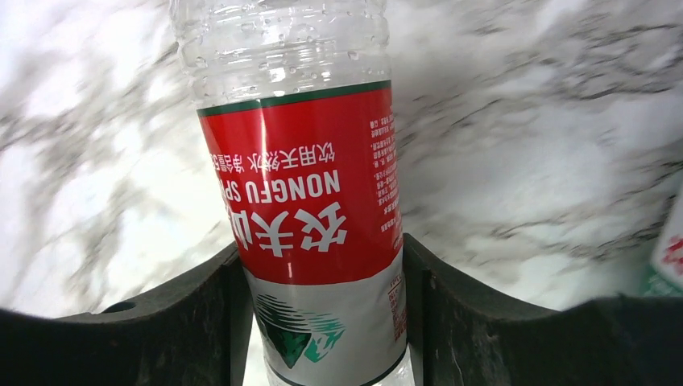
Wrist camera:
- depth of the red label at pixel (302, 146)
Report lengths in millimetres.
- approximately 87 mm
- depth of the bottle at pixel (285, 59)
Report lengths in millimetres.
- approximately 83 mm
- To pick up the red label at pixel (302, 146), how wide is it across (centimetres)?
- approximately 5.2 cm
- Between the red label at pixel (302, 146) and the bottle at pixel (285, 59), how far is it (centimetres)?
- approximately 2.1 cm
